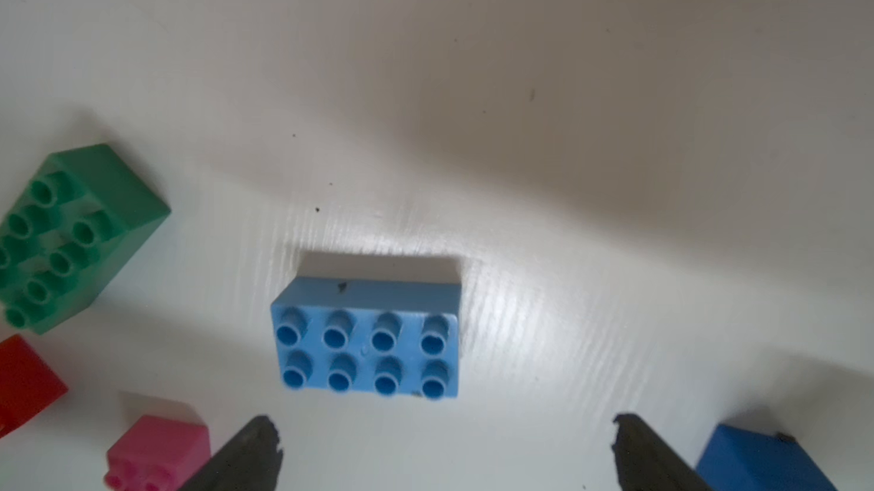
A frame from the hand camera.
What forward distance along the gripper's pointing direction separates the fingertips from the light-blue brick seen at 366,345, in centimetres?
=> 3.9 centimetres.
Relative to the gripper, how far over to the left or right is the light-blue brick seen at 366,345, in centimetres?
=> 2.4 centimetres left.
